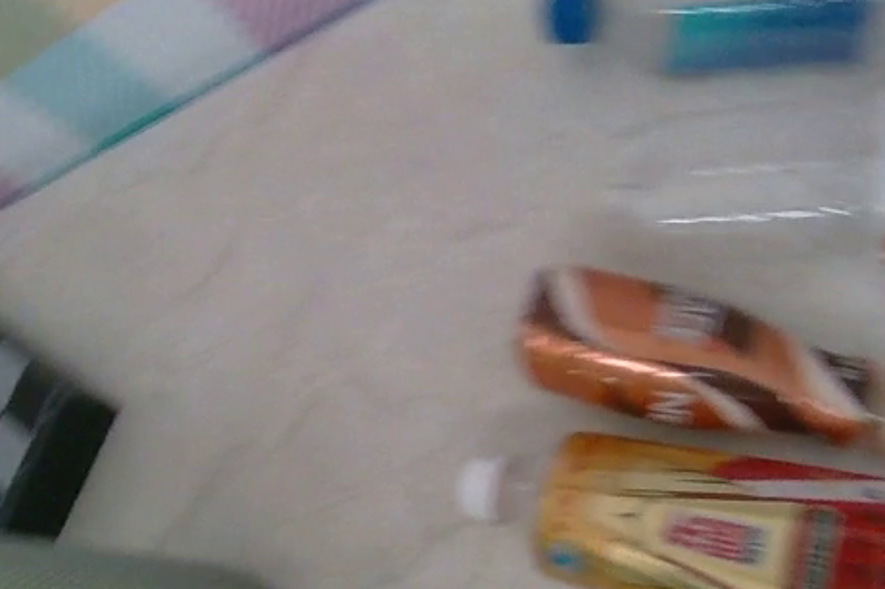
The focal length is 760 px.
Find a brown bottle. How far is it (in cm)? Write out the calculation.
Position in the image: (693, 353)
Edges: (720, 428), (751, 317)
Span in the image = √((751 − 720)² + (428 − 317)²) = 115 px
Physical span ≈ 4.5 cm
Depth = focal length × physical span ÷ span in the image = 760 × 4.5 ÷ 115 = 29.7 cm
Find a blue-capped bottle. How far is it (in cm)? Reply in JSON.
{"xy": [713, 23], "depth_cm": 32.8}
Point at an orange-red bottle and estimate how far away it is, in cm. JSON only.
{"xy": [740, 540], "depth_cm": 26.2}
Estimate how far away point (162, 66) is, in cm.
54.9
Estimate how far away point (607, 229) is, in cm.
37.8
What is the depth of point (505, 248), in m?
0.404
